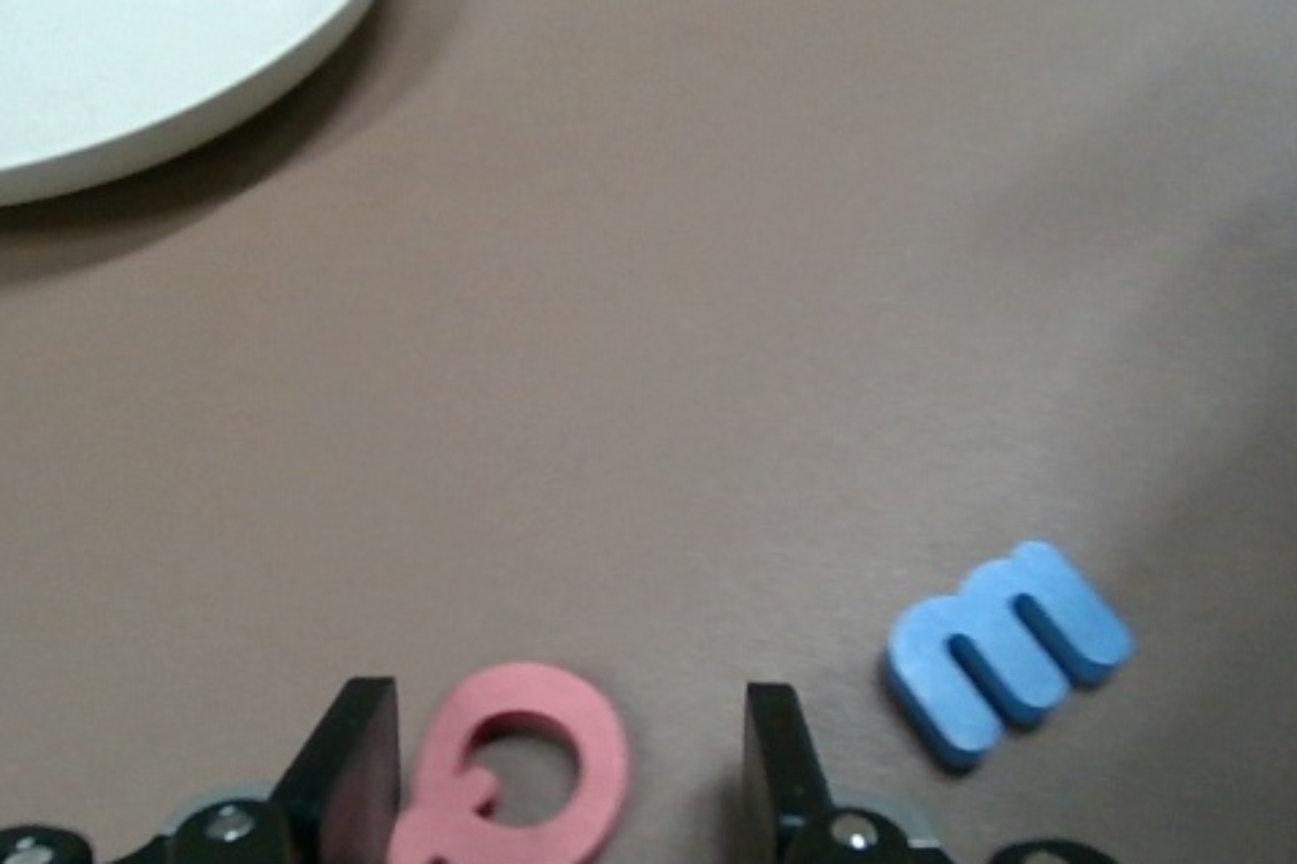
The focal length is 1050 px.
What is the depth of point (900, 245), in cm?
22.9
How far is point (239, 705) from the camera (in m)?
0.171
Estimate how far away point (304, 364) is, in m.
0.212
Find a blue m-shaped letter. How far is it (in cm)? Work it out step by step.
Position in the image: (1024, 629)
Edge pixels: (962, 587), (1044, 711)
Span in pixels = √((1044 - 962)² + (711 - 587)²) = 149 px
True span ≈ 2.2 cm
Distance = focal length · true span / span in pixels = 1050 · 2.2 / 149 = 15.5 cm
